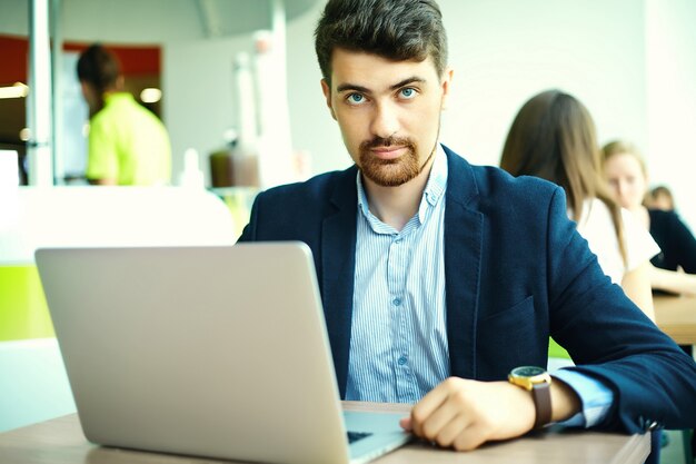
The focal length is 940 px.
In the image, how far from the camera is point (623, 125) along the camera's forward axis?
656 centimetres

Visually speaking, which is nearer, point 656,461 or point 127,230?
point 656,461

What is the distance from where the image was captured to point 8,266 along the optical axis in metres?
2.02

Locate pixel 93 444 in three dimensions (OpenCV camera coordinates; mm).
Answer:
(-305, 255, 1124)

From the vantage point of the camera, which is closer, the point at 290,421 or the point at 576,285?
the point at 290,421

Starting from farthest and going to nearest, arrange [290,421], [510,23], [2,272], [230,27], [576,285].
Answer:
1. [510,23]
2. [230,27]
3. [2,272]
4. [576,285]
5. [290,421]

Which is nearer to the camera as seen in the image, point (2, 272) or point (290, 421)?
point (290, 421)

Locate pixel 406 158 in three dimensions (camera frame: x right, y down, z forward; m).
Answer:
(0.09, -0.12, 1.47)

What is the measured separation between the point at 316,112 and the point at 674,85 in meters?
3.01

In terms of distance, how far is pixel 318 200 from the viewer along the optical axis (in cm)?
164

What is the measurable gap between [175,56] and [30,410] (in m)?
7.11

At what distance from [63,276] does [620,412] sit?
0.65 m

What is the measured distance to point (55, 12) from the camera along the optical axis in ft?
14.7

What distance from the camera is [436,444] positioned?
102 cm

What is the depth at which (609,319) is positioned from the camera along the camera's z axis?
1.30 m

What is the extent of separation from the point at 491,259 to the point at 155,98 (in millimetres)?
7717

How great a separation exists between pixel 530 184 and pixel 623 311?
290 millimetres

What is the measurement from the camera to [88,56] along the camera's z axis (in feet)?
15.7

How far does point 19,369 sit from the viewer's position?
1.87 m

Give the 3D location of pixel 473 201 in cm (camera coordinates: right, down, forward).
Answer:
(20, -5, 151)

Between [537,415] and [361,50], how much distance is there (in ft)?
2.24

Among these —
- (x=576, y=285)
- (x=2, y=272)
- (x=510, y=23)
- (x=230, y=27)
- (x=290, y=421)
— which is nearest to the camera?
(x=290, y=421)

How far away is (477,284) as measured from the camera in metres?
1.45
